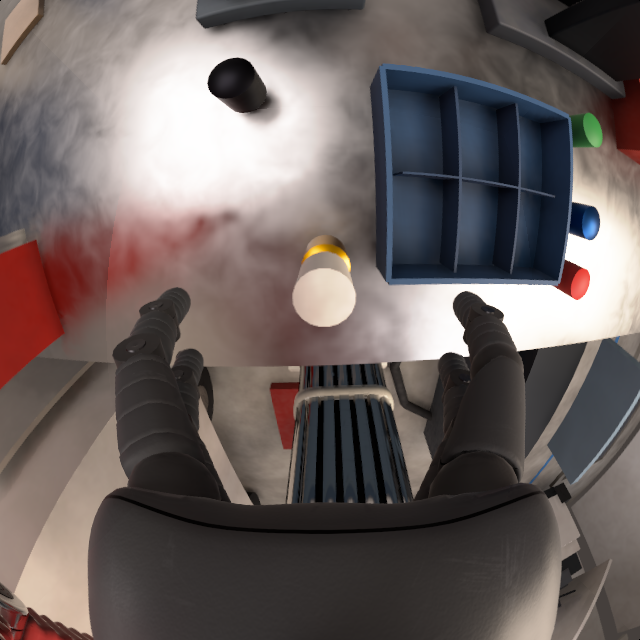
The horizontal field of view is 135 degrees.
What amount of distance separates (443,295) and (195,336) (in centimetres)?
32.2

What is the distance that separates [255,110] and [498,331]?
0.288 metres

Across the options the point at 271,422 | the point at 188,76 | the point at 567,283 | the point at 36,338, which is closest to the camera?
the point at 188,76

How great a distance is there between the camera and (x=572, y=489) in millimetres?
2861

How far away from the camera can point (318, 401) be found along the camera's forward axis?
2.081 ft

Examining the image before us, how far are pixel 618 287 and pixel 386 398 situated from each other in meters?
0.591

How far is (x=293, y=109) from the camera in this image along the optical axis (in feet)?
0.713

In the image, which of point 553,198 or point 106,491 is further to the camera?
point 106,491

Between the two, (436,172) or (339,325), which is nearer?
(436,172)

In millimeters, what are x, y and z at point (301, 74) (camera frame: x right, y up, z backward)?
(-19, 251, -198)

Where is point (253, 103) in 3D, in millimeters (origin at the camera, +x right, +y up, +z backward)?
(-64, 208, -198)

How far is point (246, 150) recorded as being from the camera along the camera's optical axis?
0.237m

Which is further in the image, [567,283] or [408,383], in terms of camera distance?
[408,383]

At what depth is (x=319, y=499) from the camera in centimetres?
42.1

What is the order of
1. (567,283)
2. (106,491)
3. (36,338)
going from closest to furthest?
(567,283), (36,338), (106,491)

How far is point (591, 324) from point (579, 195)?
23.9 centimetres

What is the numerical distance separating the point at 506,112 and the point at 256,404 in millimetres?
1709

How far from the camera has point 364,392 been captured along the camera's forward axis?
643 millimetres

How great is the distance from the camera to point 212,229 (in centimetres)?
27.6

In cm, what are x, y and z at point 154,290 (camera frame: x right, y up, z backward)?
(-21.6, 3.8, -30.9)

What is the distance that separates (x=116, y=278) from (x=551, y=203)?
0.570m

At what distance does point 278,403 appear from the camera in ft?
4.952

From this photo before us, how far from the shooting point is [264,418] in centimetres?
165.6
